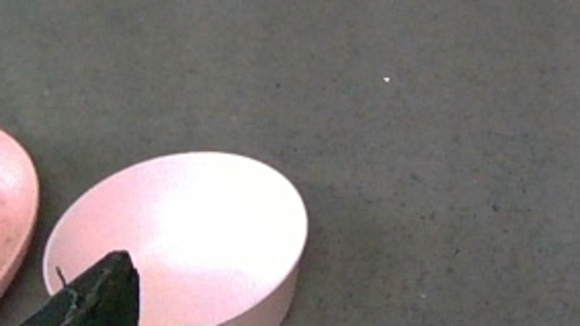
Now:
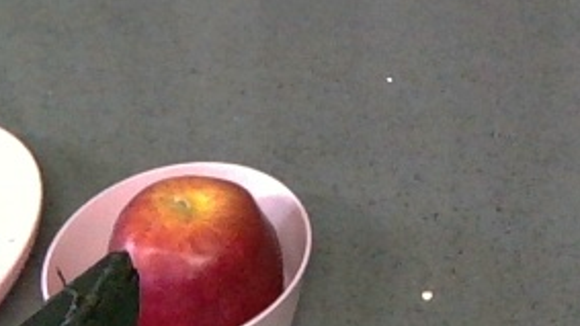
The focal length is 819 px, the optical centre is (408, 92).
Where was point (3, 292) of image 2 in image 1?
[0, 291]
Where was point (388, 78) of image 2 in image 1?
[385, 78]
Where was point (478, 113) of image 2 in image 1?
[475, 112]
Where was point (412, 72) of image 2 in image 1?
[410, 72]
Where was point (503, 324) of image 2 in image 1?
[499, 323]
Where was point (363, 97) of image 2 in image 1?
[360, 96]
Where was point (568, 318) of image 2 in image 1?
[565, 317]
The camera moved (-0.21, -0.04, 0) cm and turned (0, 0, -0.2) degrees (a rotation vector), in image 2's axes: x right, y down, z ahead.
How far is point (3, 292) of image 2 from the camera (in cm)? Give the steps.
In image 1: (0, 291)
Lens distortion: small
Without the rotation = (0, 291) rotated by (0, 0, 0.2) degrees = (-1, 290)
Parallax in x = -1 - 3 = -4 px, too small to triangulate
Estimated depth ≈ 39.5 cm
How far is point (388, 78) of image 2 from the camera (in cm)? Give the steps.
In image 1: (385, 78)
Lens distortion: small
Without the rotation = (385, 78) rotated by (0, 0, 0.2) degrees = (385, 78)
Parallax in x = 385 - 388 = -3 px, too small to triangulate
Estimated depth ≈ 58.2 cm
